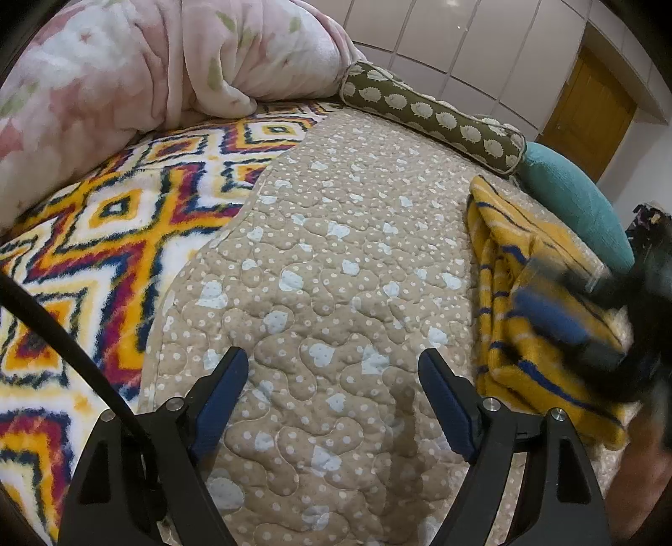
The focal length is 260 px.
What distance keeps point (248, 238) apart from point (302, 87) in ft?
1.300

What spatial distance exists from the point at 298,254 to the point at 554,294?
0.164m

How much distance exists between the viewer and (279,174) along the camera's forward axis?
0.211 m

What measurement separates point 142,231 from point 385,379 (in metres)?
0.186

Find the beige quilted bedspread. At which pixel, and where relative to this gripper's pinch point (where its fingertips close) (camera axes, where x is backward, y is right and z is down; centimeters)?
(336, 251), offset (-4.1, 0.2, -5.4)

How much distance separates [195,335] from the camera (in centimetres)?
11.0

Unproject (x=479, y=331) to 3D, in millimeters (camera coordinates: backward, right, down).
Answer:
(-161, 103, 36)

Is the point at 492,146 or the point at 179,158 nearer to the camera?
the point at 179,158

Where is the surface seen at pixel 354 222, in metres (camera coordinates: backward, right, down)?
(-0.195, 0.016, -0.045)

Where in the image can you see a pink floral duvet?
(125, 75)

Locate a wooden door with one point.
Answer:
(588,113)

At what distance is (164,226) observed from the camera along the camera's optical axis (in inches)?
6.02

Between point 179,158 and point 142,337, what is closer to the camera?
point 142,337

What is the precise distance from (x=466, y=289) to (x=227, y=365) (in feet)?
0.577

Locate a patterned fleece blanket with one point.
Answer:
[84, 272]

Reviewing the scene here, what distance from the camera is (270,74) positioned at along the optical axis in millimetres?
287

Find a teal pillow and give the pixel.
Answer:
[575,209]

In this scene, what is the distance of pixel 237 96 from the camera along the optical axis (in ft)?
0.868

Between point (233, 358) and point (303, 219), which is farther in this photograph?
point (303, 219)

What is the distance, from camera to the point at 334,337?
131 mm

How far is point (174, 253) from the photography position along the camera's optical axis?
0.469 feet

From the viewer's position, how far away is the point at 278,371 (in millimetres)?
112

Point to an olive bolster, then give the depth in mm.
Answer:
(433, 113), 396 mm
